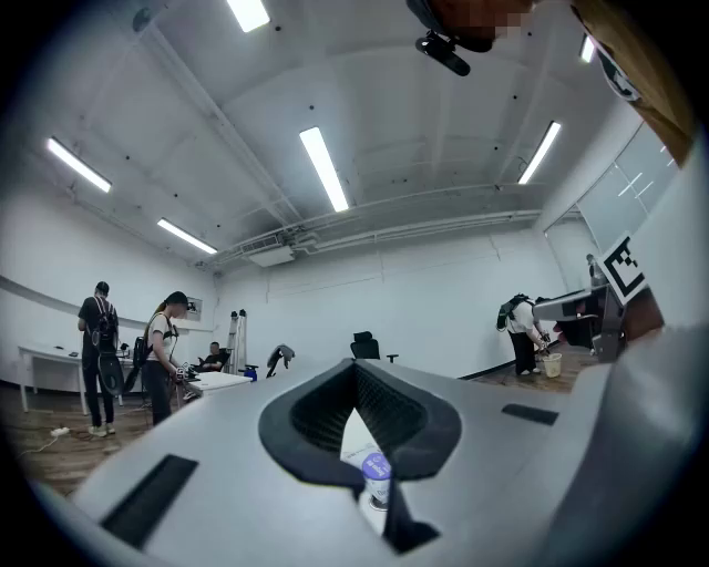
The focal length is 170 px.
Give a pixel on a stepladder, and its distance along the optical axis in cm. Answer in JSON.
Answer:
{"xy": [237, 338], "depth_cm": 323.0}

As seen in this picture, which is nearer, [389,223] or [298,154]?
[298,154]

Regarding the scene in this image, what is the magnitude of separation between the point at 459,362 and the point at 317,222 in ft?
12.193

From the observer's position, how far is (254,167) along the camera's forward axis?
1.997 m

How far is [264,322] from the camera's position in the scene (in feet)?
11.087

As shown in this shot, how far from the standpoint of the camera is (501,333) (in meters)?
2.411

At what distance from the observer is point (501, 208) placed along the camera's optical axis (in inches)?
119.20

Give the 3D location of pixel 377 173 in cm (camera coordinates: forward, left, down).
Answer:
(259.2, -42.8, -186.4)

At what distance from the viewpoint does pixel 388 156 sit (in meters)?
2.262

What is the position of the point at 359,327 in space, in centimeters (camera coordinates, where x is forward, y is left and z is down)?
(298.8, -12.7, 85.5)

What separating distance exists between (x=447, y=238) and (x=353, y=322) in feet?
8.413

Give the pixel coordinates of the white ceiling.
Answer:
[442,122]

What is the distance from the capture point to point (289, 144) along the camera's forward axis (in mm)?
1817

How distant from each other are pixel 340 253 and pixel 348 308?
1202mm

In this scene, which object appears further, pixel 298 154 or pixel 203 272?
pixel 203 272

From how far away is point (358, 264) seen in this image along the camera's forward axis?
132.75 inches

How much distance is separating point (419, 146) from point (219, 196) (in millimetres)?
3352

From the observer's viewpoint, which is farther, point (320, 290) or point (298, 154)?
point (320, 290)

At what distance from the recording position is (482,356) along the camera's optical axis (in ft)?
7.836
